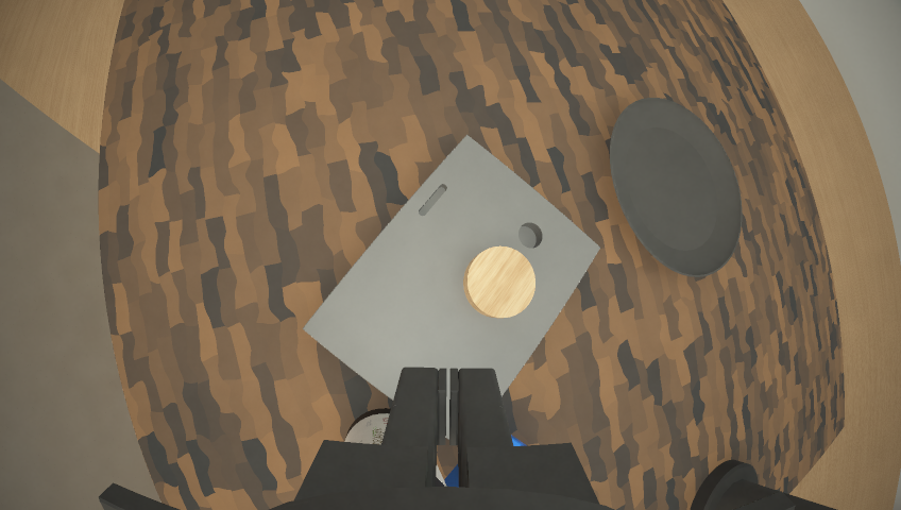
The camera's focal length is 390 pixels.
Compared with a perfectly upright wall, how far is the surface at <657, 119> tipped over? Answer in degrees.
66

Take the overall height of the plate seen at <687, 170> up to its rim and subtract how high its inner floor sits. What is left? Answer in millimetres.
13

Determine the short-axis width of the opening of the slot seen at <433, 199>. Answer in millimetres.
5

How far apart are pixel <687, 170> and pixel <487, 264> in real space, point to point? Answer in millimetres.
226

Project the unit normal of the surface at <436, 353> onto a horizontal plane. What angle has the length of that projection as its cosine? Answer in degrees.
90

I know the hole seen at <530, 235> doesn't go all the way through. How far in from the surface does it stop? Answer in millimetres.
11

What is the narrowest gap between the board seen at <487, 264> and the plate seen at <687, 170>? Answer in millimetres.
32

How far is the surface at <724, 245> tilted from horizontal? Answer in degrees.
30

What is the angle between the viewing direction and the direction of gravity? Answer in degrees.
14

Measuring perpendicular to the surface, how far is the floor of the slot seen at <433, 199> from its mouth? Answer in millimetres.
6

